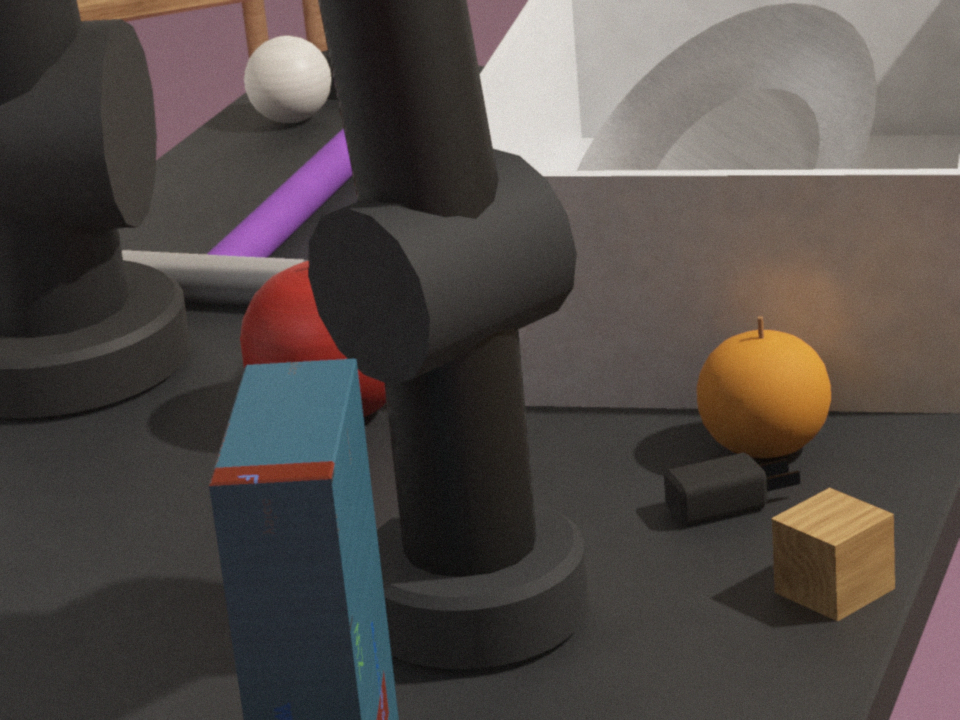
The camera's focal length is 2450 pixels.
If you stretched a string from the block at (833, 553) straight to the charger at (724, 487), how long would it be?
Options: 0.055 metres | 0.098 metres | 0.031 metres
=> 0.098 metres
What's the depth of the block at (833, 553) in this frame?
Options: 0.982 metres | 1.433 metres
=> 0.982 metres
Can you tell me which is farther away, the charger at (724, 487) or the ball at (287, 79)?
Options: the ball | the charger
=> the ball
